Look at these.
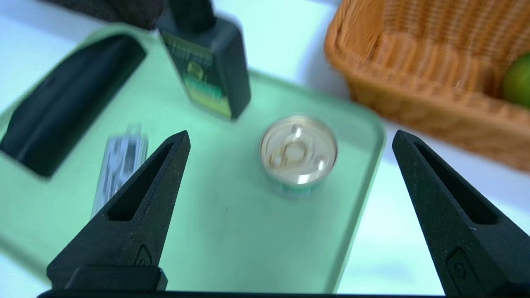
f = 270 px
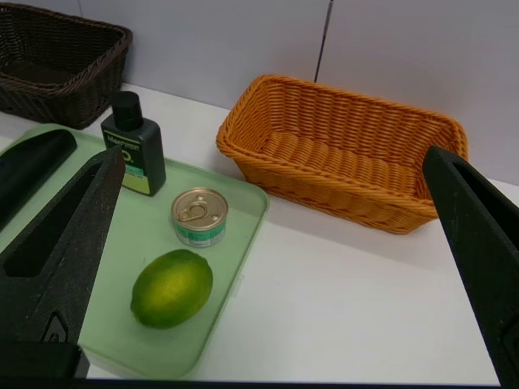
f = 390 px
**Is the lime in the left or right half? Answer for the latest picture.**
left

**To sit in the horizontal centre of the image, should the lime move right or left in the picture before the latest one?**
left

